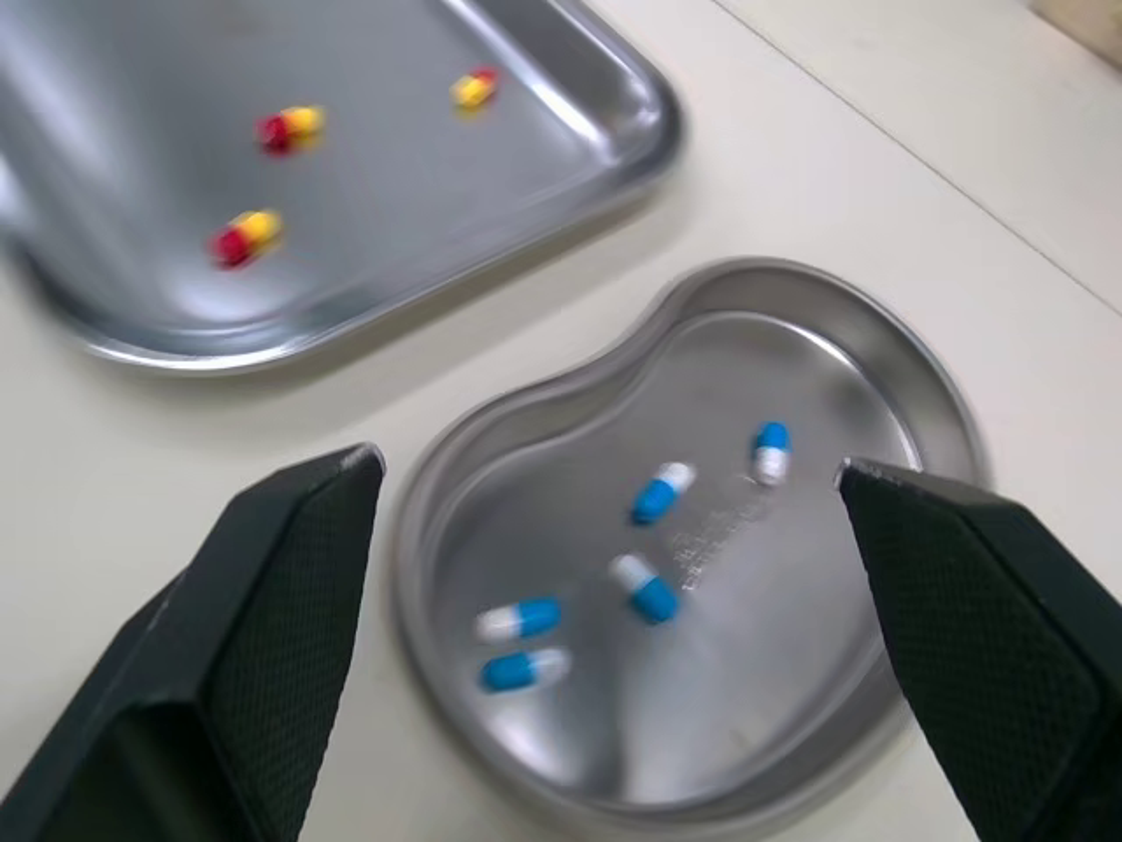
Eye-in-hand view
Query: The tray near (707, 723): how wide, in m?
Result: ~0.11 meters
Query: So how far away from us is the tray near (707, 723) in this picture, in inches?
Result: ~6 inches
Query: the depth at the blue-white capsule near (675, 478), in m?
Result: ~0.19 meters
